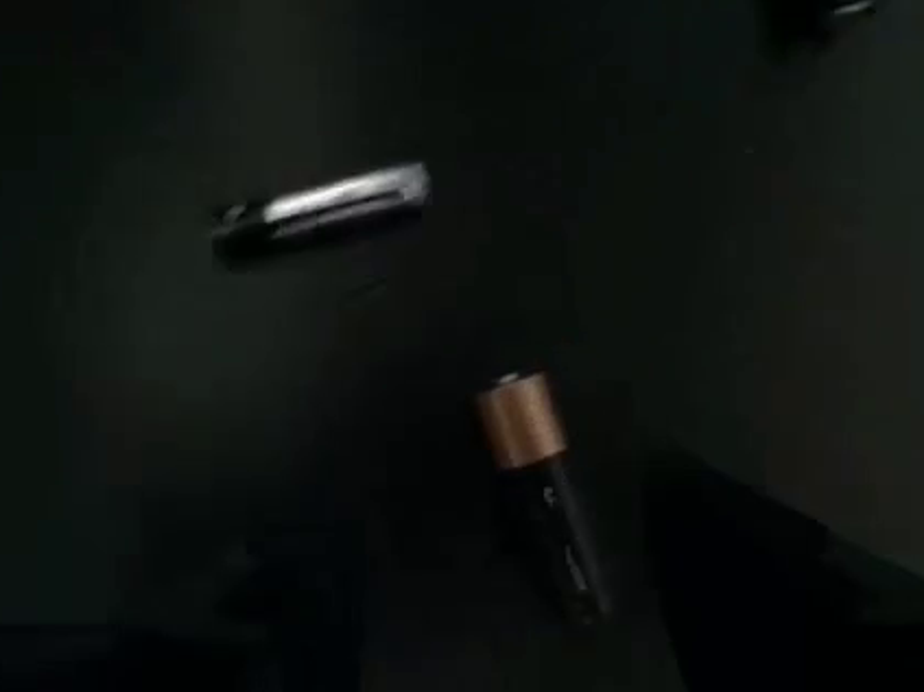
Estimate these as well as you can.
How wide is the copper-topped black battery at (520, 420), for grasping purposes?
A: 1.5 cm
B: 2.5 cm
A
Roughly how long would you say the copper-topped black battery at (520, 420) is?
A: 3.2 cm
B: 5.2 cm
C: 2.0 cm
B
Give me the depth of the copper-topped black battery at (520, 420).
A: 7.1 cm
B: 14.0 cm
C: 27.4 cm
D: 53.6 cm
B
